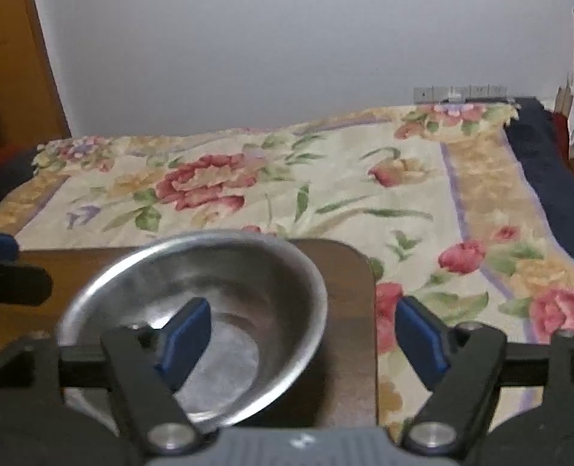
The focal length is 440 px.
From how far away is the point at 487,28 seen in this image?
1.597 meters

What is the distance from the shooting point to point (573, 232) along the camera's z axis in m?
0.652

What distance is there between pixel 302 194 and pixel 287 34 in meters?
1.160

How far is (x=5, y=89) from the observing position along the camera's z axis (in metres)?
1.715

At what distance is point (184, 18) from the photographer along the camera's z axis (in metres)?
1.794

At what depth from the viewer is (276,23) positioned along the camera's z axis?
175.3 cm

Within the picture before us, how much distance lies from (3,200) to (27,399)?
123.1 cm

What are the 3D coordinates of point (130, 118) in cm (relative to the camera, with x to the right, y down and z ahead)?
(-81.1, -57.7, 213.6)

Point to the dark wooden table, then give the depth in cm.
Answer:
[350,281], 25.3 cm

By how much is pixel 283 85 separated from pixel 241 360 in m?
1.842

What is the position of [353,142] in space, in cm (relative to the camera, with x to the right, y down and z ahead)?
(16.2, -22.3, 106.8)

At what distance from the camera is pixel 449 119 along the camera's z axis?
1053 millimetres

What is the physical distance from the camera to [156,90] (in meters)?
2.024

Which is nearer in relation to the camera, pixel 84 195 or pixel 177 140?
pixel 84 195

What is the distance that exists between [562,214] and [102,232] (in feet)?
3.014

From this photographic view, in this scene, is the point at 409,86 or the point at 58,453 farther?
the point at 409,86

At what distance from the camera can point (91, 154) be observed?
125.1 cm

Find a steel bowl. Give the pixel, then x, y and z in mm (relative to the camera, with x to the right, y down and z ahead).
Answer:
(254,281), at (-17, 25, 233)

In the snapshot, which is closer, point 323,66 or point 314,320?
point 314,320
